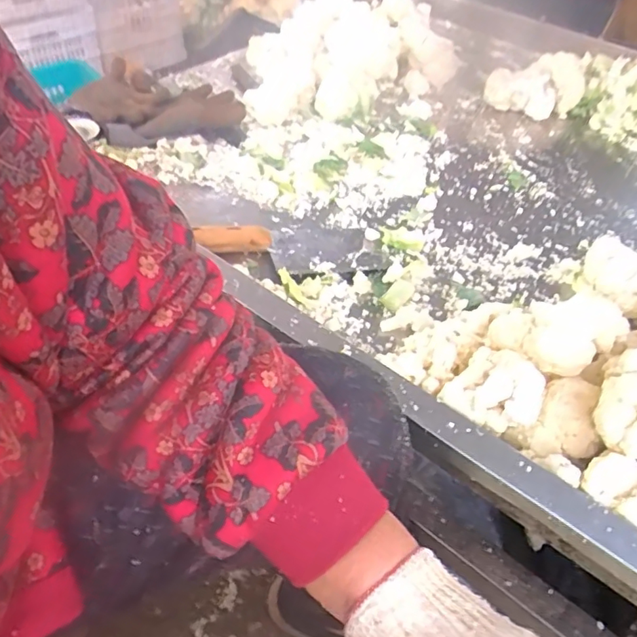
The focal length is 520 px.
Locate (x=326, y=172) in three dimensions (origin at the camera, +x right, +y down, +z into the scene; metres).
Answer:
(0.011, -0.211, 0.758)

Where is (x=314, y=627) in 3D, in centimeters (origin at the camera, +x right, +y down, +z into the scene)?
(-0.5, 39.2, 66.3)

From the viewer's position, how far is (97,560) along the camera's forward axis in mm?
356

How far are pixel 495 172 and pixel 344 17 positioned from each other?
0.449m

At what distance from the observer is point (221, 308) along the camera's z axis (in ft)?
1.040

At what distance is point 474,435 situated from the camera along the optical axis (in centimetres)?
41.7

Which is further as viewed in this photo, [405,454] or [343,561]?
[405,454]

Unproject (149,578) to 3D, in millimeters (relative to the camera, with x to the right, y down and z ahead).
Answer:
(-124, 191, 384)

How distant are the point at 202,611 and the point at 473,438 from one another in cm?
51.6

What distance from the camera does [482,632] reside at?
22.9 cm

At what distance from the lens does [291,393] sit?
304 millimetres

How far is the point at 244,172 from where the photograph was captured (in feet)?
2.464

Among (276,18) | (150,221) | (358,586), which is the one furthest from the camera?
(276,18)

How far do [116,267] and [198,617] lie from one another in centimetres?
63.6

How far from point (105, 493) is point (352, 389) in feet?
0.590

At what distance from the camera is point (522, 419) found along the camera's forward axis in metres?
0.426

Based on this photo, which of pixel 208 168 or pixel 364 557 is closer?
pixel 364 557

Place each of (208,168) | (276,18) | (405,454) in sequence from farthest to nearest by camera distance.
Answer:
(276,18) → (208,168) → (405,454)

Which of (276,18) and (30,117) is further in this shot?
(276,18)

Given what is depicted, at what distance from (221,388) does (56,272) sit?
4.22 inches

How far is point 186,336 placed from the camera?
297 millimetres

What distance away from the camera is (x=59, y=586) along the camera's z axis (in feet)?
1.009

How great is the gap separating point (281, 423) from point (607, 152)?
0.963 metres
